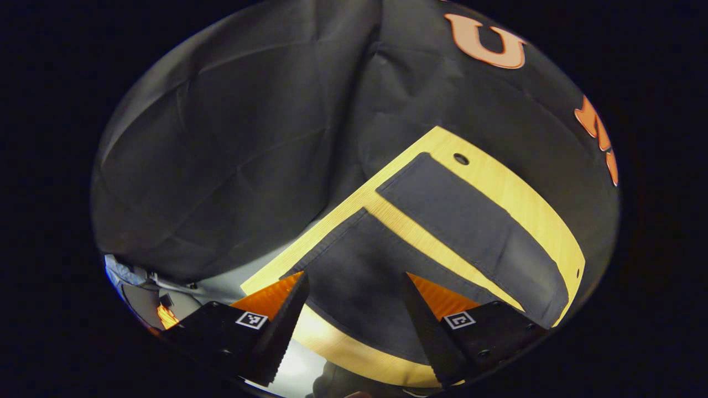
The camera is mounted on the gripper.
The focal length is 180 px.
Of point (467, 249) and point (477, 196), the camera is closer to point (467, 249).
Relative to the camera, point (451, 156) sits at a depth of 38 centimetres.
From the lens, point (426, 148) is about 39 centimetres away.
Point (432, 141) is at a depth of 41 centimetres.
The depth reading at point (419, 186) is 32 centimetres.
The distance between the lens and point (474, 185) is 32 centimetres.
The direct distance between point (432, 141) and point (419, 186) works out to 19 centimetres.
